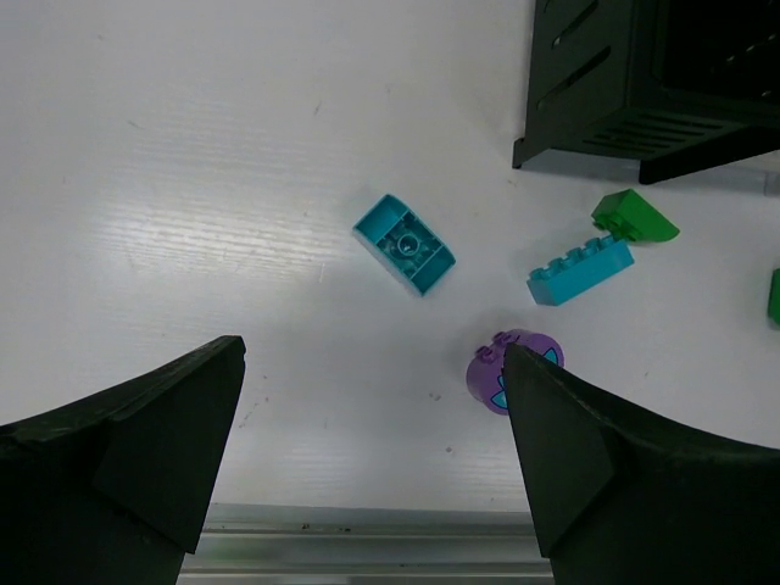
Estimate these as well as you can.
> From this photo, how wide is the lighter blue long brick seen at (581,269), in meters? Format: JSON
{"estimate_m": 0.028}
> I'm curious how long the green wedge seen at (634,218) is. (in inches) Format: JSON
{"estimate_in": 1.9}
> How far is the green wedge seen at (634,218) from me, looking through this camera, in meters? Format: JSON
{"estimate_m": 0.321}
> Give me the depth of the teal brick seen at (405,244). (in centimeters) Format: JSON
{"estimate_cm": 29.3}
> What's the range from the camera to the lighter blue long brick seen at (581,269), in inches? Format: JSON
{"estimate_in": 12.5}
